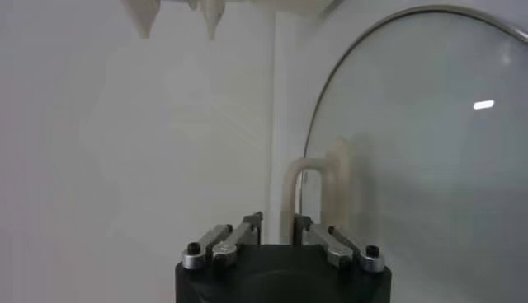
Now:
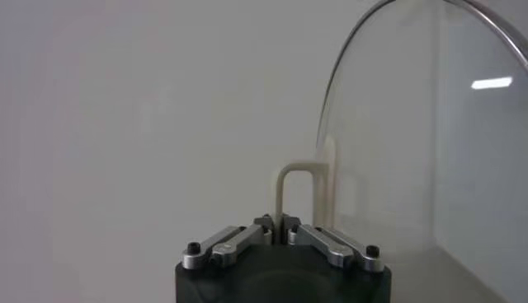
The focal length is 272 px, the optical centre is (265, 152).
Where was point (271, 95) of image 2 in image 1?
[89, 105]
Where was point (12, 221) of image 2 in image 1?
out of view
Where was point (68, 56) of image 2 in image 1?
out of view
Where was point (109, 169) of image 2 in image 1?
out of view
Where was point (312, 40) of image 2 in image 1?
[142, 52]
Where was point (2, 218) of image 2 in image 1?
out of view
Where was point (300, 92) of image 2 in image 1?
[125, 106]
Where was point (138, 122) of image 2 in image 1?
out of view
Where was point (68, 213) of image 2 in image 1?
out of view
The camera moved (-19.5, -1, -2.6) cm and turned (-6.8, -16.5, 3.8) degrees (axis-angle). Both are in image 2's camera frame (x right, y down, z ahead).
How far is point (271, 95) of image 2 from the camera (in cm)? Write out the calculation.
In image 1: (89, 105)
Lens distortion: small
With the camera's turn undone = (89, 105) rotated by (6.8, 16.5, -3.8) degrees = (179, 87)
Shift in x = 179 − 271 = -92 px
Pixels from centre = 179 − 265 = -86 px
Depth = (focal length × move right − pixels from centre × move ahead) / shift = (272 × (-19.5) − (-86) × (-2.6)) / (-92) = (-5304 − 223.6) / (-92) = -5527.6 / (-92) = 60.1 cm
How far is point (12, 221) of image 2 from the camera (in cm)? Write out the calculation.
In image 1: out of view, so can't triangulate
Depth ≈ 73.6 cm
